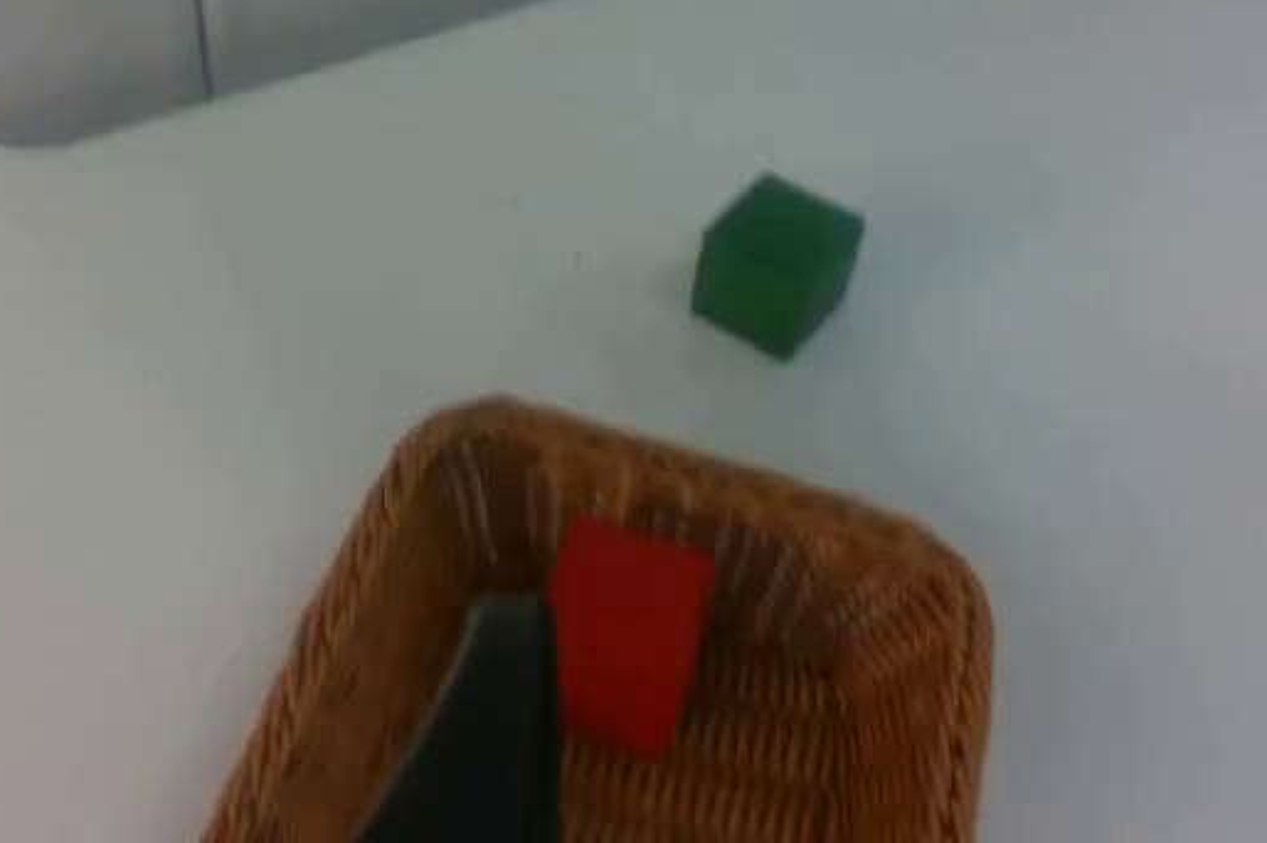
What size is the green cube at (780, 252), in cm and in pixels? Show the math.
Physical size ≈ 6.6 cm
Endpoints: (738, 336), (810, 193)
Size in the image = sqrt((810 - 738)^2 + (336 - 193)^2) = 160 px
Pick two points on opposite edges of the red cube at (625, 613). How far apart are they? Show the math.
Physical size ≈ 6.4 cm
Endpoints: (589, 735), (648, 539)
Size in the image = sqrt((648 - 589)^2 + (735 - 539)^2) = 205 px
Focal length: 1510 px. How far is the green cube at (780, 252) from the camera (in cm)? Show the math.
Distance = focal length * physical size / size in the image = 1510 * 6.6 / 160 = 62.3 cm
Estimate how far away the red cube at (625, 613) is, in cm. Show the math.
Distance = focal length * physical size / size in the image = 1510 * 6.4 / 205 = 47.1 cm
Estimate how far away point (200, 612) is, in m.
0.53
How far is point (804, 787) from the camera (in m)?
0.48
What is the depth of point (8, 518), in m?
0.55
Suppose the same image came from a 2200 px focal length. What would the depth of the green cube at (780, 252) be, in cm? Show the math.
Distance = focal length * physical size / size in the image = 2200 * 6.6 / 160 = 90.8 cm
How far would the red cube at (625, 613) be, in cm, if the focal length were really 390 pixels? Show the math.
Distance = focal length * physical size / size in the image = 390 * 6.4 / 205 = 12.2 cm
